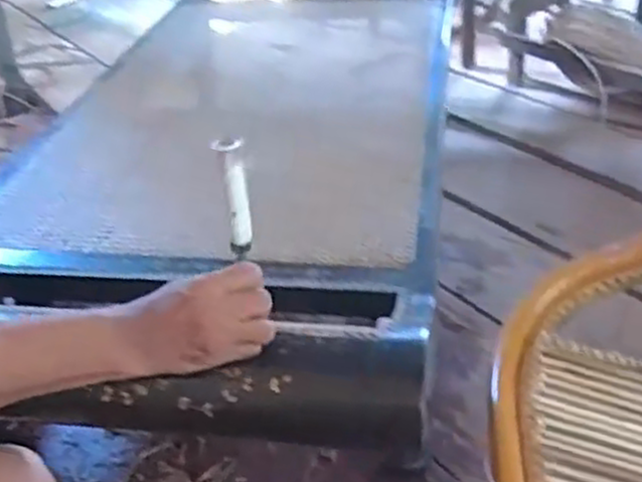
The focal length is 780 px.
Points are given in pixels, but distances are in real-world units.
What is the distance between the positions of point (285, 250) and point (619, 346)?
0.66 m

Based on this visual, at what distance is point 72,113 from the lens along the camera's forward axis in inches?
61.42

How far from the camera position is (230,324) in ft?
2.23

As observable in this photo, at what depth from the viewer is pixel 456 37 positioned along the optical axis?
7.960ft

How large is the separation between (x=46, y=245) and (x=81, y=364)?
1.724ft

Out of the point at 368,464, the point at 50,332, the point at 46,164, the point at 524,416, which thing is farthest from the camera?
the point at 46,164

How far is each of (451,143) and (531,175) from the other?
0.24 meters

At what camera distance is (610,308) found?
4.710 feet

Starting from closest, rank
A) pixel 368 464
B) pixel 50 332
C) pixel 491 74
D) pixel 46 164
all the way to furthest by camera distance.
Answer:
pixel 50 332 < pixel 368 464 < pixel 46 164 < pixel 491 74

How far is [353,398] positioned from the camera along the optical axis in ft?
2.40

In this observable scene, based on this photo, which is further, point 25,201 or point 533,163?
point 533,163

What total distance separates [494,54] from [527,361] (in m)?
2.06

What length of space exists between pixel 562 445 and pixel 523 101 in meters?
1.73

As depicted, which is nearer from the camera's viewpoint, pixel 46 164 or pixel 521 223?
pixel 46 164

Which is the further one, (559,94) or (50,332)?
(559,94)

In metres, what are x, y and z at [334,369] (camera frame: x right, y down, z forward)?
(0.013, 0.119, 0.718)

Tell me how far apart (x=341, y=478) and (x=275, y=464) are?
109 mm

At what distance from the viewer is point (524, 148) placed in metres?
2.10

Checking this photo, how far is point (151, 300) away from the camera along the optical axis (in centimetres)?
68.9

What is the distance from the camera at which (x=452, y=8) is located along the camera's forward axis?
2300 millimetres

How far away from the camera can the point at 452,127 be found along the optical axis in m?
2.18

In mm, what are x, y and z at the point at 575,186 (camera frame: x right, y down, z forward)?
(649, -139, 1973)

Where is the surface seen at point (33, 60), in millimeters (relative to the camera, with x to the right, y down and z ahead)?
(-987, -619, 2683)
